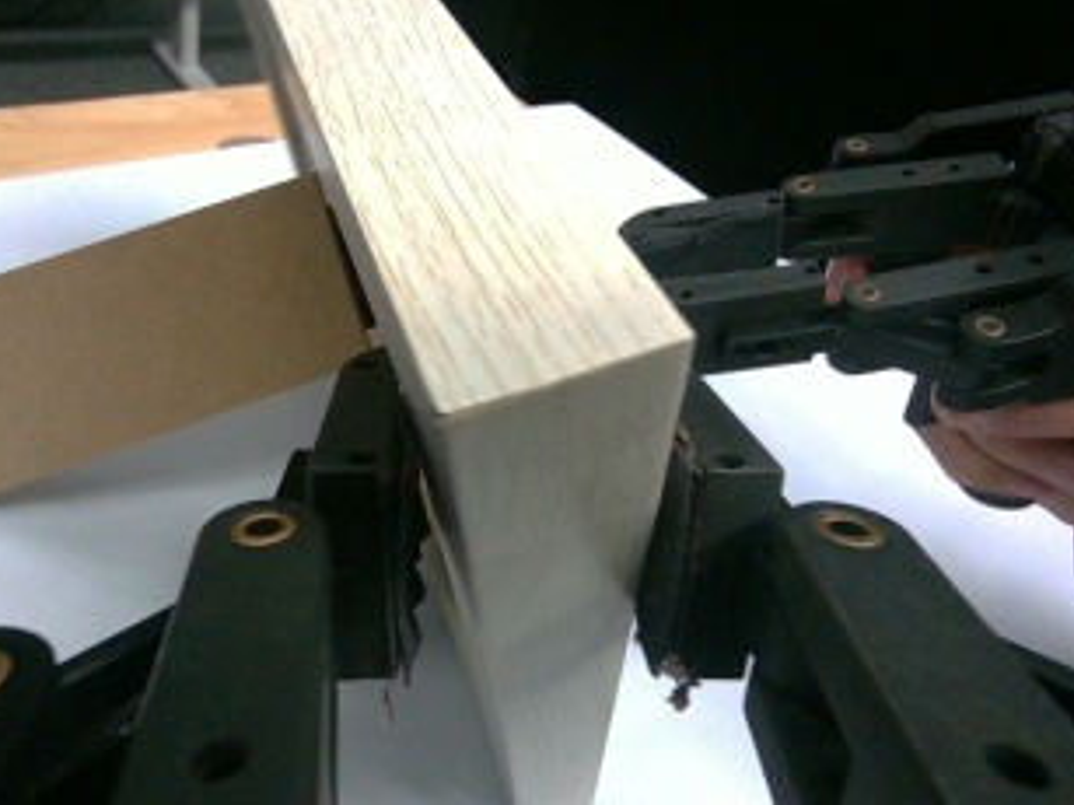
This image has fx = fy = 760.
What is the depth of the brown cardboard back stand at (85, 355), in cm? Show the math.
Physical span ≈ 5.4 cm
Edges: (53, 256), (116, 449)
Span in pixels = sqrt((116 - 53)^2 + (449 - 256)^2) = 203 px
Depth = focal length * physical span / span in pixels = 760 * 5.4 / 203 = 20.2 cm
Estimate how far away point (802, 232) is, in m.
0.181
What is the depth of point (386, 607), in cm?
8.1
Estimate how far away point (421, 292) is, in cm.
6.8
